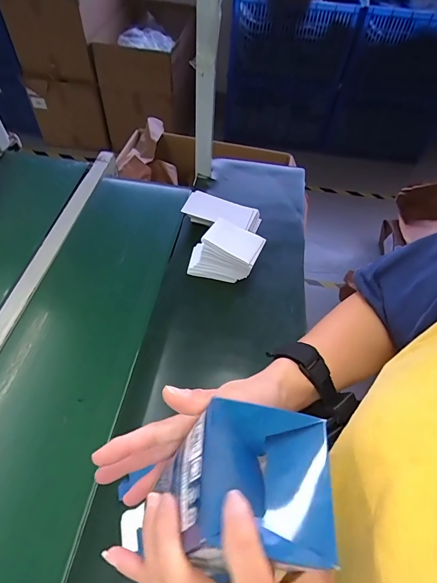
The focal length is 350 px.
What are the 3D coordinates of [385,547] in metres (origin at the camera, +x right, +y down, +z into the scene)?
(0.095, 0.146, 0.202)

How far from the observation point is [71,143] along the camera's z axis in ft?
5.914

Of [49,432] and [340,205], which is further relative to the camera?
[340,205]

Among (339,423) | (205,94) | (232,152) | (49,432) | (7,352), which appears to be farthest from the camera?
(232,152)

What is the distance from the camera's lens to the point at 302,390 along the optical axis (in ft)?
0.979

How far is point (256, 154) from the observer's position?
1314mm

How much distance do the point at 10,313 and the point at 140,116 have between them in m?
1.244

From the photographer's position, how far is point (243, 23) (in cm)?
157.3

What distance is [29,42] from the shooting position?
1.503 meters

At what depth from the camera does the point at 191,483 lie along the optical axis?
204 mm

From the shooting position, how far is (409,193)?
1.510 metres

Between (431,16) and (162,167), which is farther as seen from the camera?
(431,16)

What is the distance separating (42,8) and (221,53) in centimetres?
77.2

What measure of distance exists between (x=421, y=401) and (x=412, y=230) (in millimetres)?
1438

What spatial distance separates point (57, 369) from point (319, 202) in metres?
1.582

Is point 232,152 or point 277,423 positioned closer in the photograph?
point 277,423

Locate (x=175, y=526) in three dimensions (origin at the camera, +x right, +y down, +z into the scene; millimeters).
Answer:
(-25, 134, 201)

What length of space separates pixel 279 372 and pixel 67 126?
186.5cm

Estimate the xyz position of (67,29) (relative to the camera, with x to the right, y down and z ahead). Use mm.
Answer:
(-615, -1069, 1441)

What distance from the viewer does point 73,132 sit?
1.752m

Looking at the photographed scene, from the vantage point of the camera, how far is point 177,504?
211 mm

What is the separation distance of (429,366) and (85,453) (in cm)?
53.0

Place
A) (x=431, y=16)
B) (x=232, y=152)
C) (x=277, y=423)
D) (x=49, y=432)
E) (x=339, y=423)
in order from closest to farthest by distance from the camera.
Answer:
(x=277, y=423)
(x=339, y=423)
(x=49, y=432)
(x=232, y=152)
(x=431, y=16)
